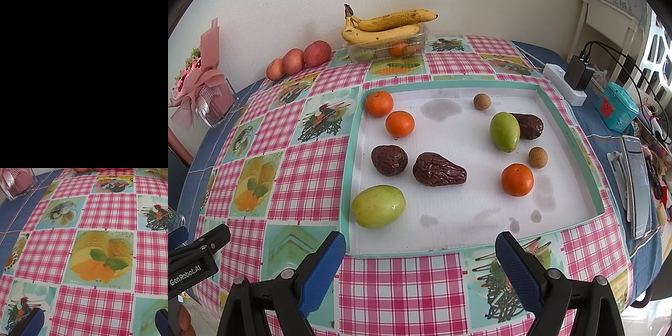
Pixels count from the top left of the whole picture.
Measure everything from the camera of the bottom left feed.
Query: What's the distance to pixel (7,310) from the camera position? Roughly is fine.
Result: 0.22 m
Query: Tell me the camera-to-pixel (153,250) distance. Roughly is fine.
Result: 0.21 m
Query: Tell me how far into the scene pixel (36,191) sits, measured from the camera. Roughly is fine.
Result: 0.45 m
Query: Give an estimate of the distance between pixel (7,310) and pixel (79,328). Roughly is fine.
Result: 0.16 m
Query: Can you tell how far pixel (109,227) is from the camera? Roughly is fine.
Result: 0.26 m
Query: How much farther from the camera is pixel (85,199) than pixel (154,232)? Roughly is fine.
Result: 0.10 m
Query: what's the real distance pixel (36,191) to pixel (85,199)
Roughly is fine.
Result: 0.24 m
